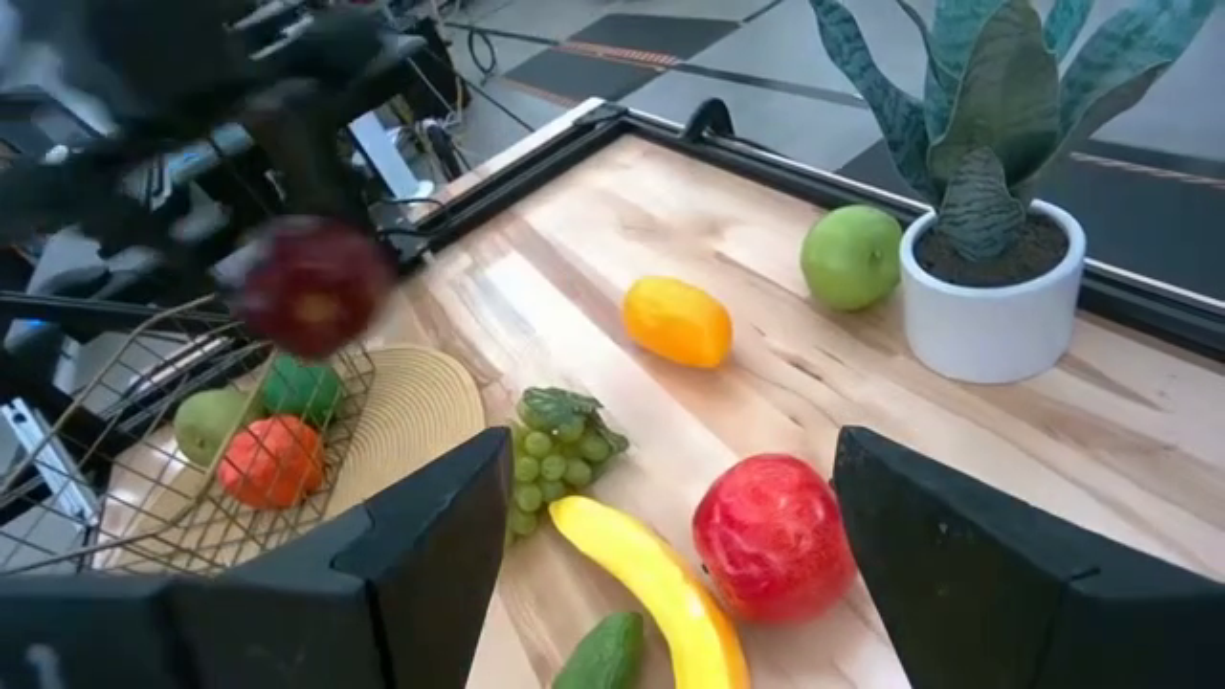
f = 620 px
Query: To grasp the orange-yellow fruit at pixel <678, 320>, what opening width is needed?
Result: About 5.8 centimetres, judging by the image.
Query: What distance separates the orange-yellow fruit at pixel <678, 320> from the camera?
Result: 44.9 centimetres, roughly.
